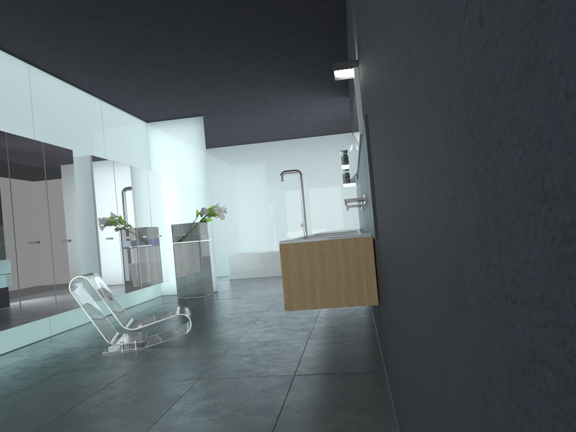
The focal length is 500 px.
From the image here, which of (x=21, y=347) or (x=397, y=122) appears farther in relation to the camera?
(x=21, y=347)

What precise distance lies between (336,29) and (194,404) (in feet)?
17.0

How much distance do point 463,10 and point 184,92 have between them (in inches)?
347

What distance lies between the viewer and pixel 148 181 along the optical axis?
9.66m

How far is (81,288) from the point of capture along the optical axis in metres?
5.85

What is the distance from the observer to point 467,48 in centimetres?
60

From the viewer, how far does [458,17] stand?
0.62 m

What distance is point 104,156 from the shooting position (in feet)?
28.9

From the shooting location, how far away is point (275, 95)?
9647 mm

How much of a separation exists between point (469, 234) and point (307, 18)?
20.2 ft

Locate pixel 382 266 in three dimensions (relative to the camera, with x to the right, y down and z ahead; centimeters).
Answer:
(56, 23, 296)

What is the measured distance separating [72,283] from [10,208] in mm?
1157

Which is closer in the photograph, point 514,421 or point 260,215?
point 514,421

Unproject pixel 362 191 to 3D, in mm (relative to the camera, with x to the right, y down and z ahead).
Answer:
(800, -379, 5353)

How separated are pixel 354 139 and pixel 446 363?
19.2ft

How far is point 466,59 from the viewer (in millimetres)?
604

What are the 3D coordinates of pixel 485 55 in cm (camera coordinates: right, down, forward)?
(21, -18, 53)

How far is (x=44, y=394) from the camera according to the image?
410 centimetres

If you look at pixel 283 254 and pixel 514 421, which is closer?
pixel 514 421

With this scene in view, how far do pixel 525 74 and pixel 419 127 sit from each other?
619mm

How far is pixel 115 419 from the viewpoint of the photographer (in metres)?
3.34

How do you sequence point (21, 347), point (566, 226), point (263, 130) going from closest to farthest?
point (566, 226) → point (21, 347) → point (263, 130)

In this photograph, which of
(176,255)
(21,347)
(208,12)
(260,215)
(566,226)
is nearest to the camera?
(566,226)
